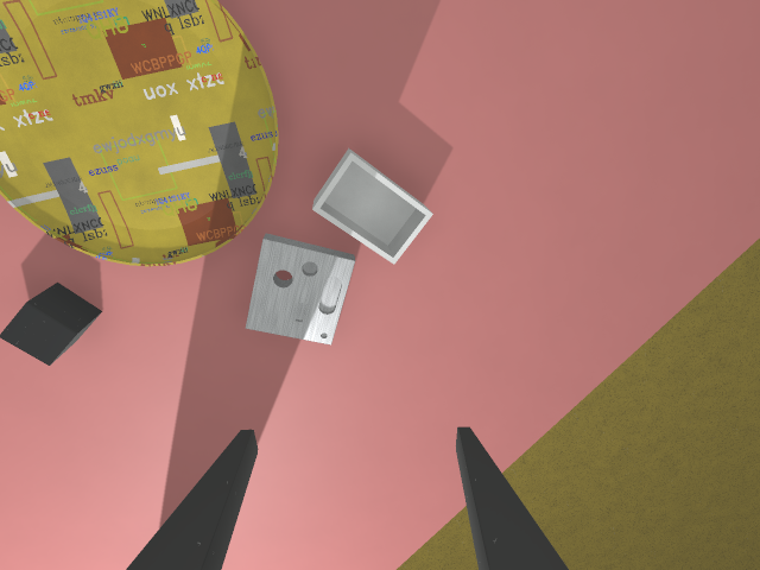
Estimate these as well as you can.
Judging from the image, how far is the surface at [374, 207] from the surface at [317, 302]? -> about 110 mm
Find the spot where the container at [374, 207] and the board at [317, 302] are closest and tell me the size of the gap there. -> about 23 mm
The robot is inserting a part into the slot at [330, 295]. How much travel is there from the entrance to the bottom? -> about 5 mm
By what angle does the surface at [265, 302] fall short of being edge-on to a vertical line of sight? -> about 90 deg
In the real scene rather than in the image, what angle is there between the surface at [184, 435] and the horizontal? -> about 0 deg
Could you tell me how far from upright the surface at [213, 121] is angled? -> about 90 deg
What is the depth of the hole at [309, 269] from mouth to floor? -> about 8 mm
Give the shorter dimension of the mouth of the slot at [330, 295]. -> about 17 mm
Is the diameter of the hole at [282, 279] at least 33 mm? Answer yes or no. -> no
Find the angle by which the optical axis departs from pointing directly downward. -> about 24 deg
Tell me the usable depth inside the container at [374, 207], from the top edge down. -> about 37 mm
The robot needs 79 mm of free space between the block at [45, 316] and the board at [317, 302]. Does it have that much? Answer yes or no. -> yes
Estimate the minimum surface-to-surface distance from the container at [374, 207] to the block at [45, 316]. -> about 240 mm
